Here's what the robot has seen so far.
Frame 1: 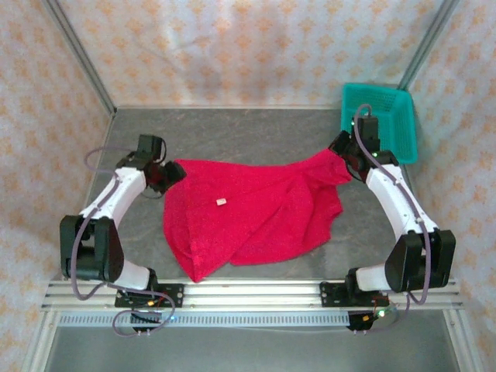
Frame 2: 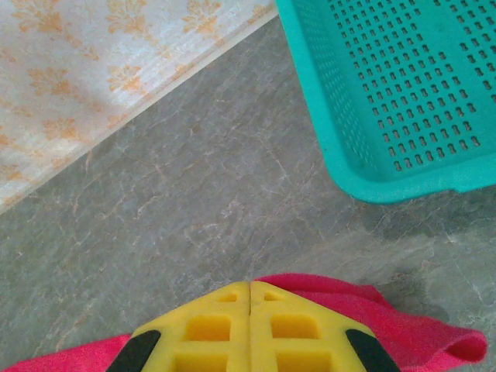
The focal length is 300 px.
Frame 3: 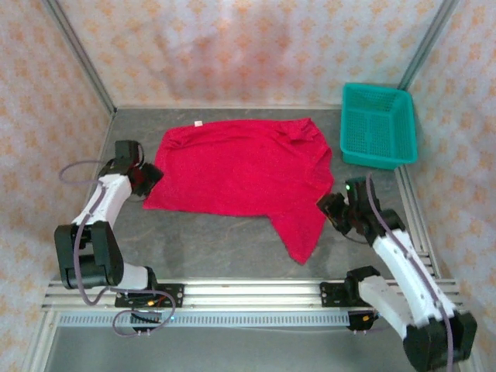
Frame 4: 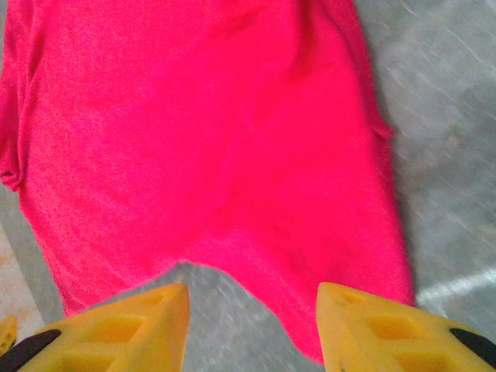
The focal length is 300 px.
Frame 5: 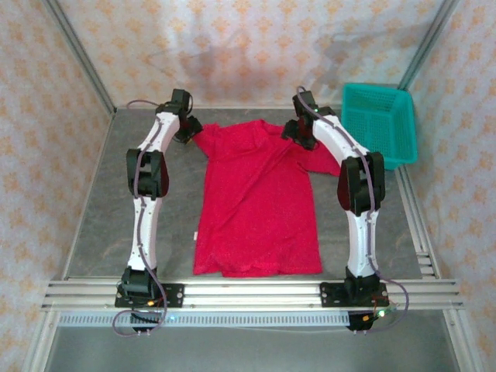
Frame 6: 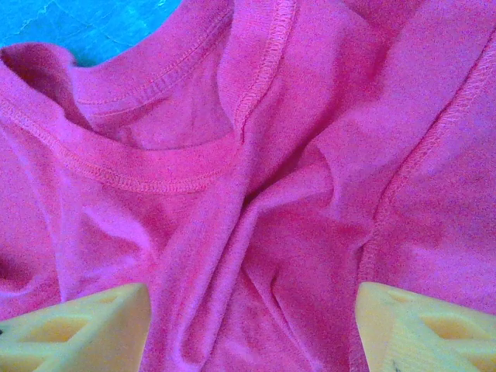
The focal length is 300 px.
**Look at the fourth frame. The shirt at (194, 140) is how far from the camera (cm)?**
~25.7 centimeters

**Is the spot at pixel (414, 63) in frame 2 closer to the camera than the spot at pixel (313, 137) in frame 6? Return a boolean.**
false

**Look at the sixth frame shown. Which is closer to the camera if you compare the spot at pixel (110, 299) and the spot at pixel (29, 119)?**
the spot at pixel (110, 299)

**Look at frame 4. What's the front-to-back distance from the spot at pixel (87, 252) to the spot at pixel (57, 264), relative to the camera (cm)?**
~6.7 centimeters

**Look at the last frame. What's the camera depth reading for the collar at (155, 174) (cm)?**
~18.2 centimeters

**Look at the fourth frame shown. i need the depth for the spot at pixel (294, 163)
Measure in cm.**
~20.1 centimeters

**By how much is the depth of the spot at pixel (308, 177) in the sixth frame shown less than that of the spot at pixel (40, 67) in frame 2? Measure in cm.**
22.9 centimeters

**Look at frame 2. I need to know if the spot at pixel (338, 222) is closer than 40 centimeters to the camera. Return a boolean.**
true

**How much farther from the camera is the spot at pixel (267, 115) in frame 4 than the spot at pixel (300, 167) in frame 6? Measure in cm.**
4.0 centimeters

